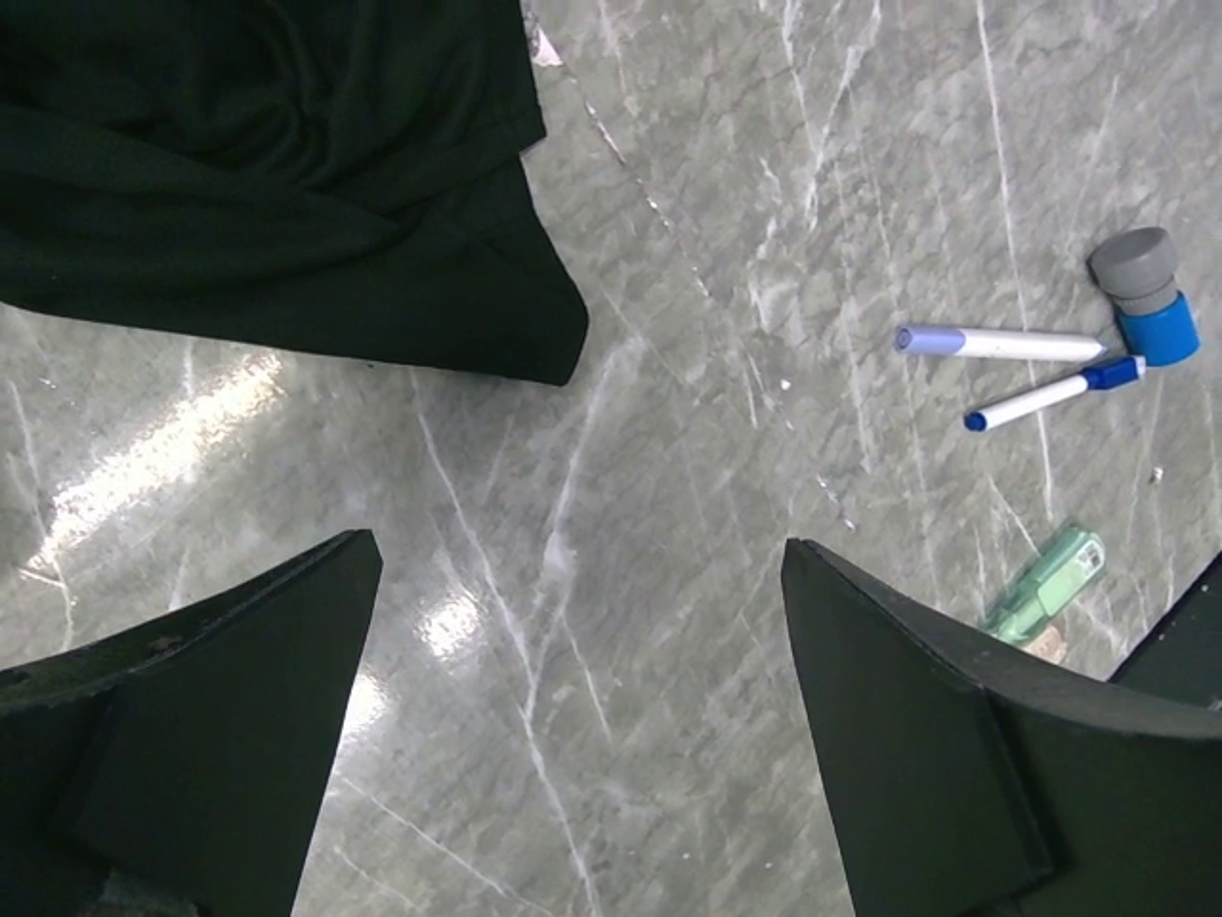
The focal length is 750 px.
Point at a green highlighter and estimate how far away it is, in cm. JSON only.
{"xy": [1072, 562], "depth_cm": 37.1}
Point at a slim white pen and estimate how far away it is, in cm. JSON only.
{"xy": [913, 339], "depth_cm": 33.0}
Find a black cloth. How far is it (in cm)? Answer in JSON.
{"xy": [277, 172], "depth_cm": 21.5}
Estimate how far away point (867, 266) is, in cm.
32.9
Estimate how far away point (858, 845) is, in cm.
10.6
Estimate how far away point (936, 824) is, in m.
0.081
